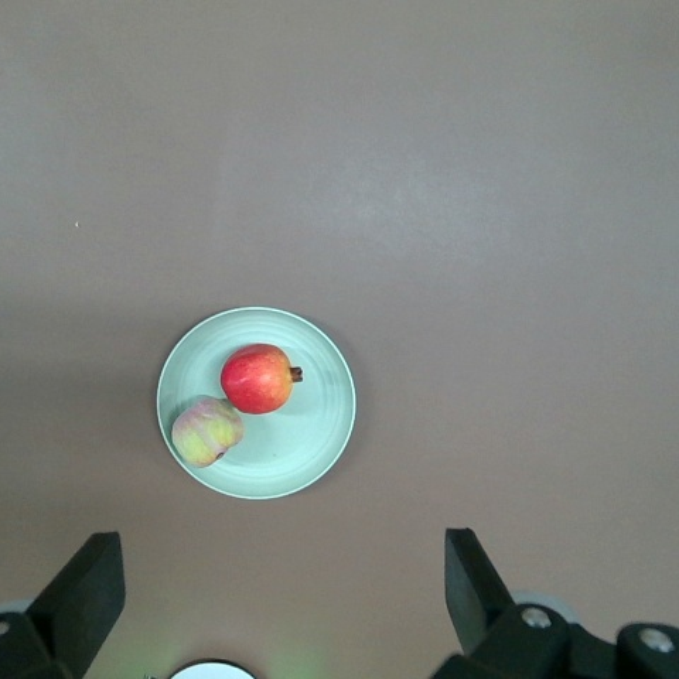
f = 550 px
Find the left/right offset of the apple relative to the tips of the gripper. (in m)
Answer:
0.048 to the left
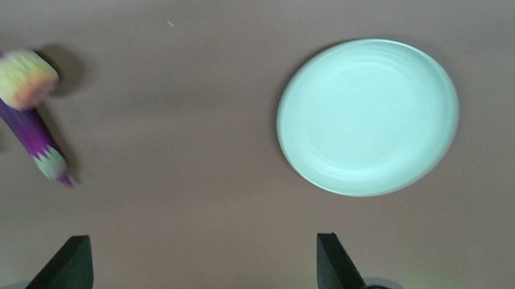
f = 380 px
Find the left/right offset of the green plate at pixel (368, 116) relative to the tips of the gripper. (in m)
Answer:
0.200 to the right
